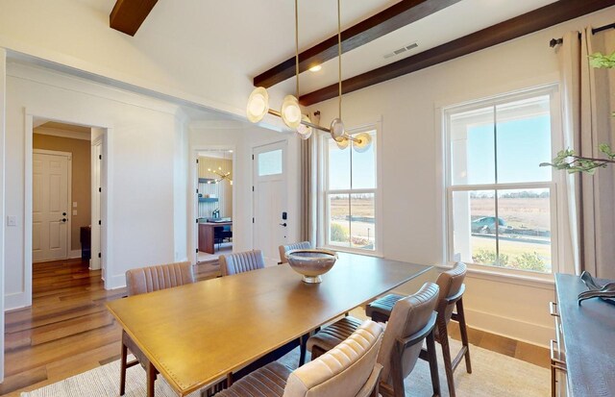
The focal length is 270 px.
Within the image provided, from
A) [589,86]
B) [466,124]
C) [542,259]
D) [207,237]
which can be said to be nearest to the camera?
[589,86]

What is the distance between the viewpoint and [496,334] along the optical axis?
2779mm

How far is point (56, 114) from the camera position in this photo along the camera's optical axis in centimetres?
380

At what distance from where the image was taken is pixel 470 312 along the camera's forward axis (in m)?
2.97

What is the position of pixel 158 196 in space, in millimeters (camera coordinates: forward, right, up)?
(4656, -2567, 33)

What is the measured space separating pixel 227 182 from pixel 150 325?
9.72m

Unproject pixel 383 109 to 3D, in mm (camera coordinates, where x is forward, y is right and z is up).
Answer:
(3723, 1049, 1227)

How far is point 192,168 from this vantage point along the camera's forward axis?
573 cm

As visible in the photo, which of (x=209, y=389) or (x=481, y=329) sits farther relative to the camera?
(x=481, y=329)

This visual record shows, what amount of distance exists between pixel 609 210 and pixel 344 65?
3021mm

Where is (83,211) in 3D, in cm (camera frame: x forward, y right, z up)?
(644, -533, -32)

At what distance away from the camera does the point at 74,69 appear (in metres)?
2.33

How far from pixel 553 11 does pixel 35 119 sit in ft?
20.6

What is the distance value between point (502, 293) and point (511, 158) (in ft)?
4.67

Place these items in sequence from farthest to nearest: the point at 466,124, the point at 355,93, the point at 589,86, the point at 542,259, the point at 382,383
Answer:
the point at 355,93 > the point at 466,124 > the point at 542,259 > the point at 589,86 > the point at 382,383

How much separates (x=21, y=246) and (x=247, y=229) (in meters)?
3.20

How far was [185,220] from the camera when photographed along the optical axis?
5504 mm

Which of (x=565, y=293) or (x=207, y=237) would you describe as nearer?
(x=565, y=293)

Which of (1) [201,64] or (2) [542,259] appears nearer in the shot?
(2) [542,259]

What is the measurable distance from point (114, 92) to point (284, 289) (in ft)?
14.4

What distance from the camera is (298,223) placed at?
4.64 meters

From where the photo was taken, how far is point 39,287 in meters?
4.14

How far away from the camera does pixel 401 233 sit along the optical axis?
355 cm
